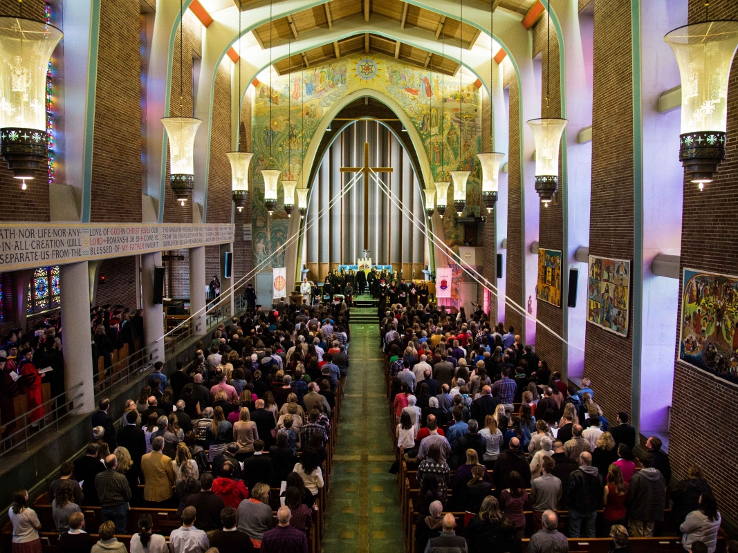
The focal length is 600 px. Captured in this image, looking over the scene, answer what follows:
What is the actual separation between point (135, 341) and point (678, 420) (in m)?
10.2

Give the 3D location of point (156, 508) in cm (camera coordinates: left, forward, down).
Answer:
(217, 610, 237)

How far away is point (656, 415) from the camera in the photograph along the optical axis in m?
9.71

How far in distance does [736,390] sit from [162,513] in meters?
6.42

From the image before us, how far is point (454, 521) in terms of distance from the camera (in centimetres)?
494

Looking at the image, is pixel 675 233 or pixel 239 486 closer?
pixel 239 486

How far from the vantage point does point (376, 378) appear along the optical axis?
15.0 meters

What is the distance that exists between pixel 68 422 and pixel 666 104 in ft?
33.5

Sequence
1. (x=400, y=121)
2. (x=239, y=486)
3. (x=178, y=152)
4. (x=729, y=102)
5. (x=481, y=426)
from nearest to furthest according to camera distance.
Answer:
(x=239, y=486) → (x=729, y=102) → (x=481, y=426) → (x=178, y=152) → (x=400, y=121)

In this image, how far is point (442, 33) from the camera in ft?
65.2

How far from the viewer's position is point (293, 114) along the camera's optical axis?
24308 millimetres

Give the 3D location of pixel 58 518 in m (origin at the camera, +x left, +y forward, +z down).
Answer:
(2.84, 5.44, 2.21)

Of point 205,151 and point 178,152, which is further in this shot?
point 205,151

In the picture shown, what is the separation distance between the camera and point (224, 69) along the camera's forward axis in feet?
67.0

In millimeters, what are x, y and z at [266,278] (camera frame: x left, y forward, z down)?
(4177, 24404, 99)

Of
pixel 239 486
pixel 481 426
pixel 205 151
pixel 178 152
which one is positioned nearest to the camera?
pixel 239 486

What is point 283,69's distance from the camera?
77.9 ft

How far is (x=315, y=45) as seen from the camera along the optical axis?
20.7 metres

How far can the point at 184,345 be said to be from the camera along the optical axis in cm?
1539

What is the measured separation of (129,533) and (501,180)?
17017 millimetres

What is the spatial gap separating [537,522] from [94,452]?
15.1 ft

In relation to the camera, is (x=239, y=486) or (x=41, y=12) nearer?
(x=239, y=486)

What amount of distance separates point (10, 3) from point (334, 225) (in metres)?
20.7
